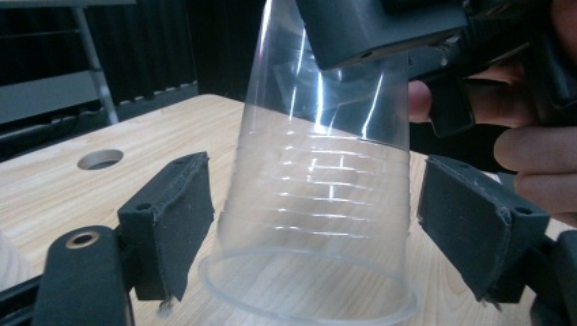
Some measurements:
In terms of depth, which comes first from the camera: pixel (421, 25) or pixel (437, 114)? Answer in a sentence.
Between pixel (421, 25) and pixel (437, 114), the one that comes first in depth is pixel (421, 25).
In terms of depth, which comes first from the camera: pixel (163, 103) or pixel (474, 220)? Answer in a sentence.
Between pixel (163, 103) and pixel (474, 220), the one that comes first in depth is pixel (474, 220).
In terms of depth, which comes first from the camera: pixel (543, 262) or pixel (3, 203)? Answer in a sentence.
Between pixel (543, 262) and pixel (3, 203), the one that comes first in depth is pixel (543, 262).
